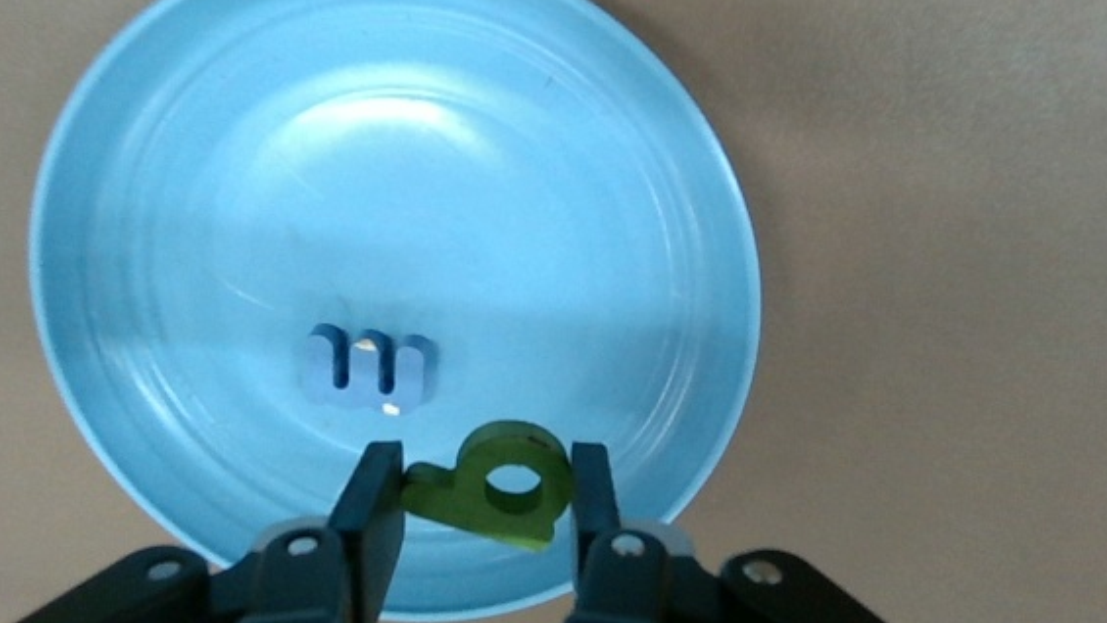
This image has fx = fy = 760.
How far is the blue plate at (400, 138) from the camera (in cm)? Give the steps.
Actual size ≈ 19.0 cm
Edges: (32, 275), (742, 203)
Apparent size = √((742 - 32)² + (275 - 203)²) = 714 px
Depth = focal length × actual size / apparent size = 760 × 19.0 / 714 = 20.2 cm
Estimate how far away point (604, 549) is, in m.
0.12
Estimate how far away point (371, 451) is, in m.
0.15
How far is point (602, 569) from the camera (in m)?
0.11
